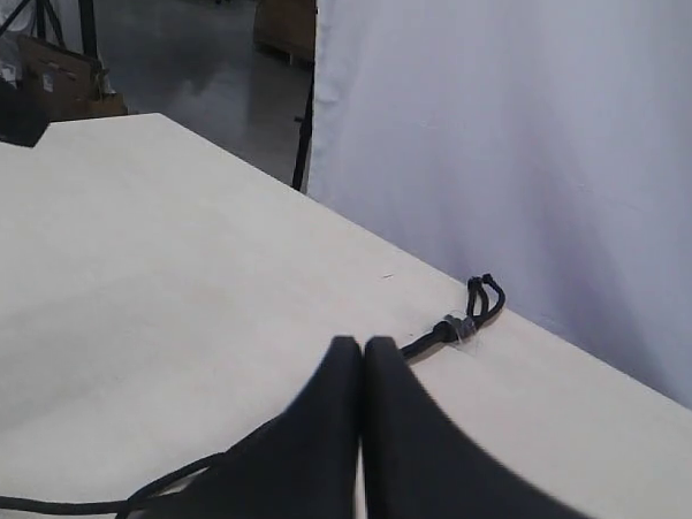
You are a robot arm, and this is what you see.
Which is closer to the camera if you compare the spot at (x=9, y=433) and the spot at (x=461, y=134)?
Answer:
The spot at (x=9, y=433)
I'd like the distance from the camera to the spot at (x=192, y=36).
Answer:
About 4.989 m
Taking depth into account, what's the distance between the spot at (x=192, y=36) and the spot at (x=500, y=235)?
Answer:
About 4.723 m
